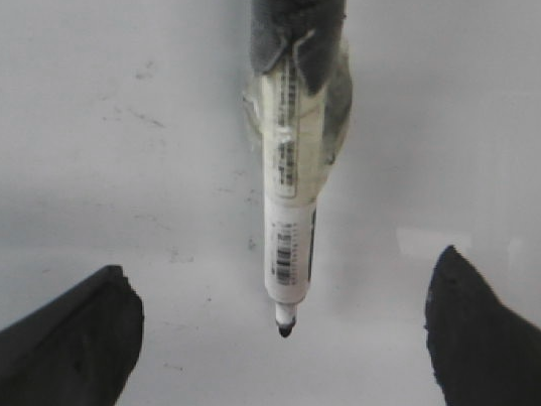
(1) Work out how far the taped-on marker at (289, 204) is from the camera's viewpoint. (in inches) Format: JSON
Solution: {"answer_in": 4.9}
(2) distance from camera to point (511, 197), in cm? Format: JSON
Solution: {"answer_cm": 15.3}
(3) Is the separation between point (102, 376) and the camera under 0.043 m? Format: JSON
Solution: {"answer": false}
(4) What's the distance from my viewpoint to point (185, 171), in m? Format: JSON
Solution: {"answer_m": 0.149}
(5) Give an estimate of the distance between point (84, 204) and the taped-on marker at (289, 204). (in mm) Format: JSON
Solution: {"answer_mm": 70}
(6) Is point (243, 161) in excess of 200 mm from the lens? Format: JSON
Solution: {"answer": false}
